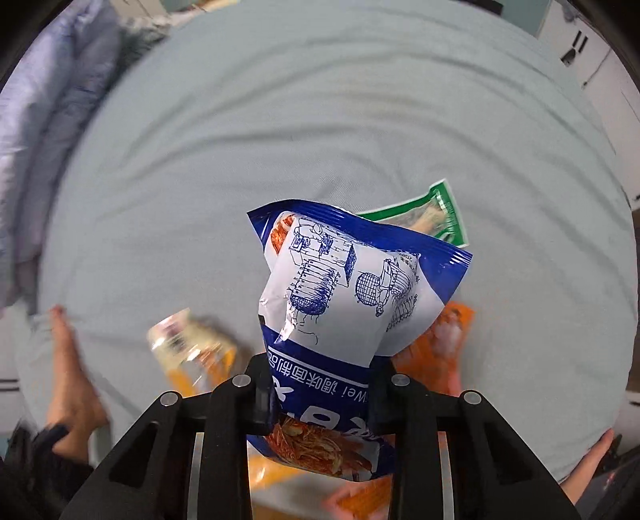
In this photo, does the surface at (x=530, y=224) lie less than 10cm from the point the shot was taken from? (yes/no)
no
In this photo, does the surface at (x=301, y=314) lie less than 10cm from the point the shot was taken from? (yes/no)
yes
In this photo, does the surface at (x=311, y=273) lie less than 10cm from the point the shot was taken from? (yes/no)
yes
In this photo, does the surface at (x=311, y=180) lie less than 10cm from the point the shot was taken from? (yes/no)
no
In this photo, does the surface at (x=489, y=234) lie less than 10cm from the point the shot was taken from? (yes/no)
no
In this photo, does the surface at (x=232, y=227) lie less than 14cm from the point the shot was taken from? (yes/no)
no
